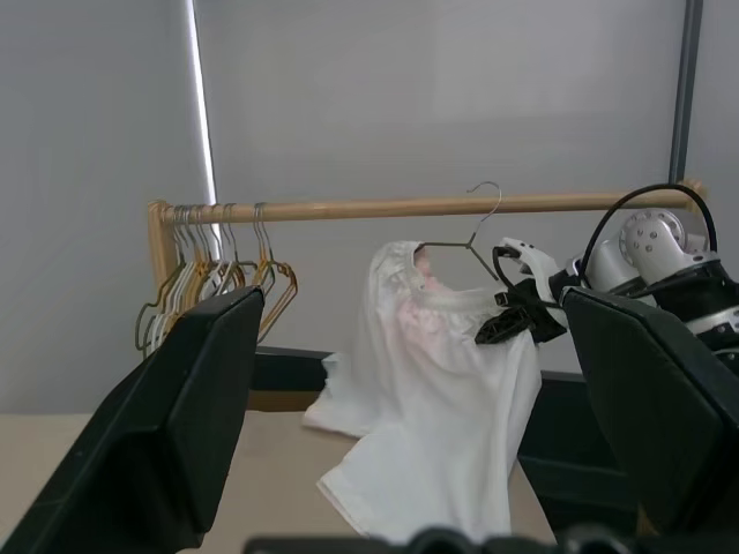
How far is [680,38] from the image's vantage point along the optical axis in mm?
987

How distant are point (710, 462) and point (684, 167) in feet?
3.982

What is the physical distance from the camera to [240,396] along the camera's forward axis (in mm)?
87

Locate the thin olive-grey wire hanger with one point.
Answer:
(468,245)

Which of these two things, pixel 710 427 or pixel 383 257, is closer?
pixel 710 427

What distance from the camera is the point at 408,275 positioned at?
616 mm

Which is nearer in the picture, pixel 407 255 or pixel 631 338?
pixel 631 338

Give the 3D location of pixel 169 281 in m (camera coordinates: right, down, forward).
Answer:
(-0.304, 0.006, 0.690)

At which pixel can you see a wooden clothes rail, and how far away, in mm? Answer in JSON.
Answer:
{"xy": [404, 210], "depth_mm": 688}

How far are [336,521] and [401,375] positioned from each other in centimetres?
19.2

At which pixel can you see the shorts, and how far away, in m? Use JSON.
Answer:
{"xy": [446, 404], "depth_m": 0.581}

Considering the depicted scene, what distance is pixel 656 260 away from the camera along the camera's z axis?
0.373 meters

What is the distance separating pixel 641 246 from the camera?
15.10 inches

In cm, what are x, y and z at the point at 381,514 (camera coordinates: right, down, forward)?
(1.4, 26.2, 49.7)

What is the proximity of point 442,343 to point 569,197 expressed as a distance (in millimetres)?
268

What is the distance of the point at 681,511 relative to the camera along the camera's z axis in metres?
0.066

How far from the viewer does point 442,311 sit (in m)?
0.588

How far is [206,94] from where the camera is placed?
122.2cm

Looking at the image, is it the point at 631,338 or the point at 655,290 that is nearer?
the point at 631,338

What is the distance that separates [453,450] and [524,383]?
0.125 m
